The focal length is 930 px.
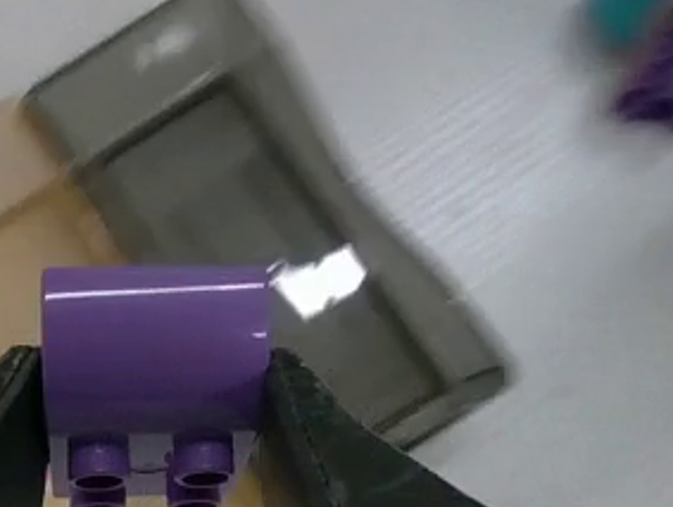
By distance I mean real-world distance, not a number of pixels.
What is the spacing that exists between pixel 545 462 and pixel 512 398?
0.95 inches

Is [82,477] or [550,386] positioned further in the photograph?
[550,386]

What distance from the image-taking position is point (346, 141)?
0.36 meters

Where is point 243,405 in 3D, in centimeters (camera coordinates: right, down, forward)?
(-1.4, 2.2, 13.5)

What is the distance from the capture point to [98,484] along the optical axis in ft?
0.46

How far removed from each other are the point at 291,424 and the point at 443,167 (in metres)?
0.26

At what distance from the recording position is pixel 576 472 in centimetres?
33.2

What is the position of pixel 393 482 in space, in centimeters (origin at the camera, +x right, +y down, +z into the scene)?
(0.5, 2.2, 9.1)

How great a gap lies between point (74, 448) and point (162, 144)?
231mm

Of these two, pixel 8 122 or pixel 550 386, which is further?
pixel 550 386

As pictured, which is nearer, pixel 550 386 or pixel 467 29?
pixel 550 386

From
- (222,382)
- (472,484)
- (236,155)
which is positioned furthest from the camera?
(236,155)

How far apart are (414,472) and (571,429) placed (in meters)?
0.25

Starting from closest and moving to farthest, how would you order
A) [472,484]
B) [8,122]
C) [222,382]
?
[222,382] < [8,122] < [472,484]

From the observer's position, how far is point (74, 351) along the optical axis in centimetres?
12.8

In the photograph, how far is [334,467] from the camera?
9.5cm

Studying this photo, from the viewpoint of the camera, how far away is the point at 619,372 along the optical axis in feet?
1.12

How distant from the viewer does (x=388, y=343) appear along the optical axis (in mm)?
339

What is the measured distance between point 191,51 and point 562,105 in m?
0.14

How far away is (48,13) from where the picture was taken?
36.6 cm

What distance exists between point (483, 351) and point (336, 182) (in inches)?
3.19

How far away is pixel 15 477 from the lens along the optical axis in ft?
0.37

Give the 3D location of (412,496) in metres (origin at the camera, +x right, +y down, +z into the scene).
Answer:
(0.007, 0.022, 0.087)
